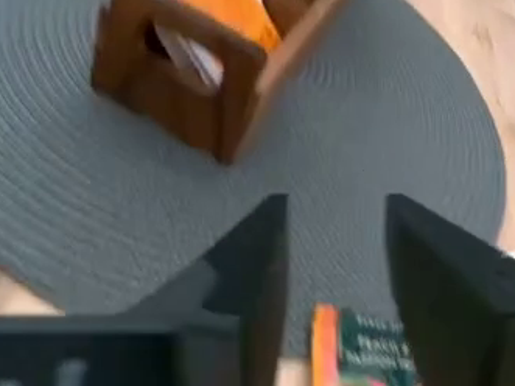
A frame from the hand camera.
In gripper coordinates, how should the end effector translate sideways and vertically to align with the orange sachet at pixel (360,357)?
right 1.5 cm / down 9.3 cm
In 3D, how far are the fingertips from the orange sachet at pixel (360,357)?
11.0 cm
